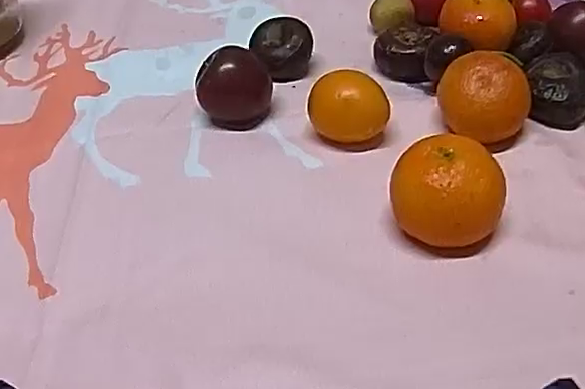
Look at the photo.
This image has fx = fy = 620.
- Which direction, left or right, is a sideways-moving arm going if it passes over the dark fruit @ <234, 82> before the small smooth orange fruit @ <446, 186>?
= right
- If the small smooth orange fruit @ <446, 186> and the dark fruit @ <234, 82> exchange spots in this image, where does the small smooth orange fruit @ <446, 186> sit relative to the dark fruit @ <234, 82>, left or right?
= left
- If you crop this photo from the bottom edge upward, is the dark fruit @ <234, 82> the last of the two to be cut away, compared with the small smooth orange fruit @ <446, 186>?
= yes
